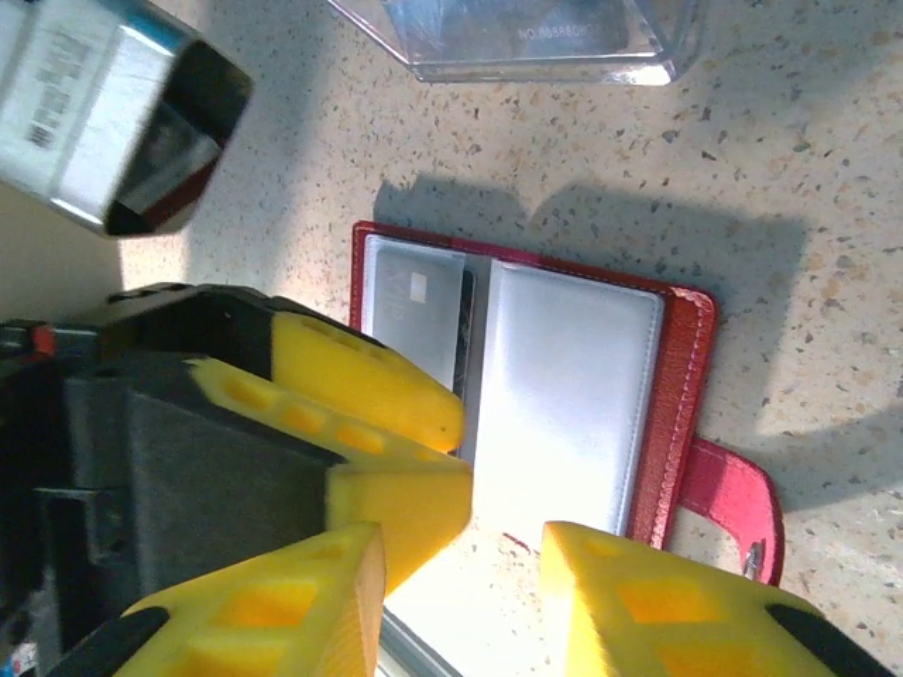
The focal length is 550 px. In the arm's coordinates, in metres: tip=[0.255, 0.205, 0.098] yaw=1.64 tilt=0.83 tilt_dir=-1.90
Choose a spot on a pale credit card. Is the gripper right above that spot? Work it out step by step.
Pale credit card: pixel (412, 309)
Where the gripper would land: (674, 435)
Gap right in the picture ~ -0.104 m
Gap up in the picture ~ 0.027 m
Picture right, in the arm's axes = (cos(yaw), sin(yaw)) = (cos(1.64), sin(1.64)) = (-0.069, 0.998)
Picture up, in the arm's axes = (-sin(yaw), cos(yaw)) = (-0.998, -0.069)
Move = gap right * picture right + gap up * picture up = -0.104 * (-0.069, 0.998) + 0.027 * (-0.998, -0.069) = (-0.020, -0.106) m
New position = tip + move = (0.255, 0.205) + (-0.020, -0.106) = (0.235, 0.099) m
Length of the move = sqrt((-0.020)**2 + (-0.106)**2) = 0.108 m
Lined up (within 0.02 m)? 0.108 >= 0.02, so no
